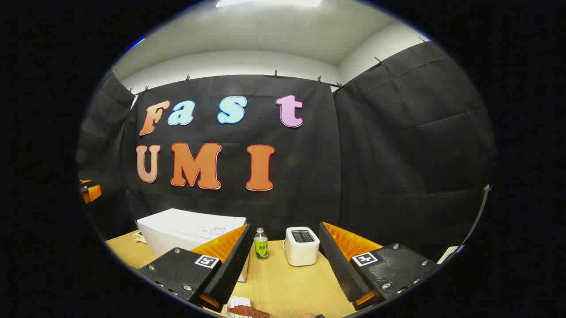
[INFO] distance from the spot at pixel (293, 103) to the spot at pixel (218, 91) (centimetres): 56.6
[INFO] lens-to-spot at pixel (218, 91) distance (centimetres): 83.7
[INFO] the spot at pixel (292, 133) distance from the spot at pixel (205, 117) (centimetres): 60.1
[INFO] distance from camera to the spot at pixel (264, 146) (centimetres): 85.6
